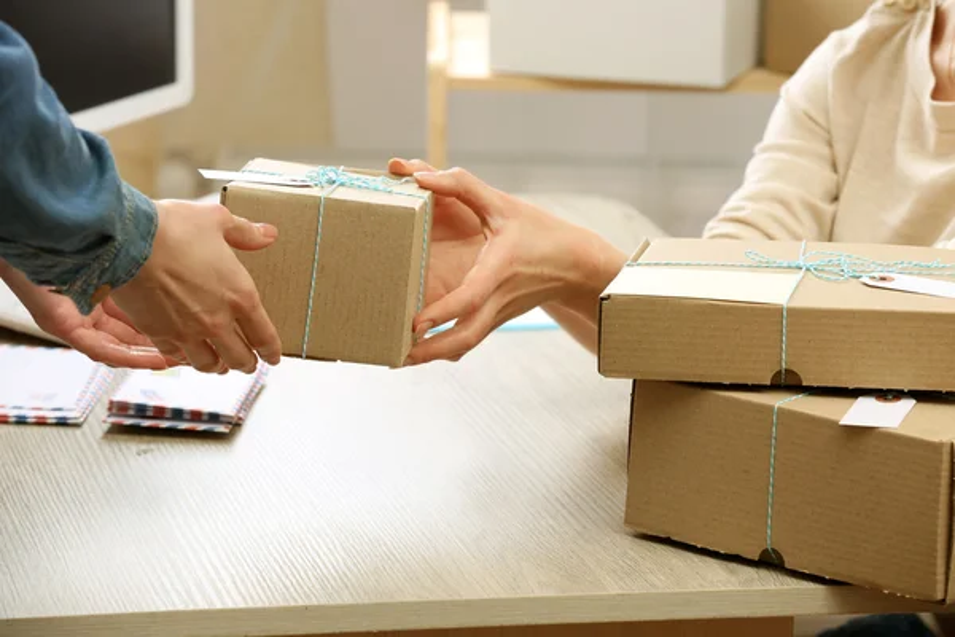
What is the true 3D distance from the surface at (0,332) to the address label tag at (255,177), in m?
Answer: 0.528 meters
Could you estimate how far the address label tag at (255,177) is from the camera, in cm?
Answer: 184.2 centimeters
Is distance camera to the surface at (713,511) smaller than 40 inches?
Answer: no
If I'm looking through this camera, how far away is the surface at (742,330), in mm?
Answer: 1751 millimeters
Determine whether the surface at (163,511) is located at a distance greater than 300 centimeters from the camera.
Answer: no
